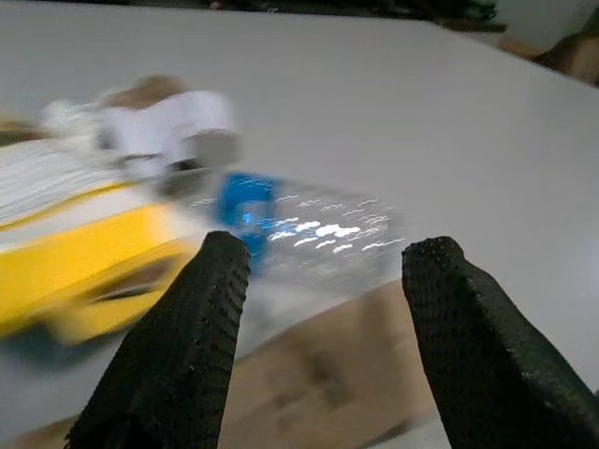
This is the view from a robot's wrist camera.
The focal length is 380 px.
Query: Next: pixel (54, 286) or pixel (99, 407), which is closer to the camera?
A: pixel (99, 407)
B: pixel (54, 286)
Result: A
Query: how much further back is pixel (142, 139) compared to pixel (426, 348)
A: 0.267 metres
B: 0.074 metres
C: 0.141 metres
D: 0.505 metres
Result: C
Query: what depth is pixel (21, 303) at
A: 0.062 metres
B: 0.102 metres
Result: B
Query: is pixel (367, 330) closer than 0.1 metres to the camera
A: Yes
B: No
Result: B
Query: Not the pixel distance, the real one: how far is pixel (66, 276) from pixel (142, 139)?
A: 0.236 metres
B: 0.140 metres
Result: B
Query: What is the depth value of pixel (66, 276)?
A: 0.110 metres
B: 0.162 metres
Result: A
